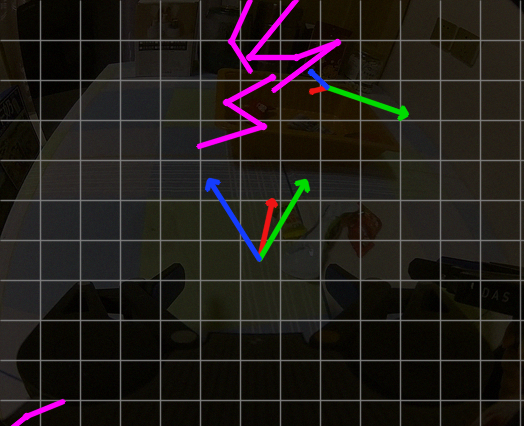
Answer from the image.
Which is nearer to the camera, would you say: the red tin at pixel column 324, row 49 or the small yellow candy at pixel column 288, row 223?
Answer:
The small yellow candy
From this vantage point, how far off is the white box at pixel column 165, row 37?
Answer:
39.8 centimeters
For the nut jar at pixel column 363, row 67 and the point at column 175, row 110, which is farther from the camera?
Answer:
The nut jar at pixel column 363, row 67
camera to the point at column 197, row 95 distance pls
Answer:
42.9 centimeters
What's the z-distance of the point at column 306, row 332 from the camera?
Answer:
20.0 centimeters
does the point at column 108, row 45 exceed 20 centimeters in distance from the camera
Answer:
Yes
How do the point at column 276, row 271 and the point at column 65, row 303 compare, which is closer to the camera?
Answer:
The point at column 65, row 303
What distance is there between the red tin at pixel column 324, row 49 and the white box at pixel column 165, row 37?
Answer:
38.0 centimeters
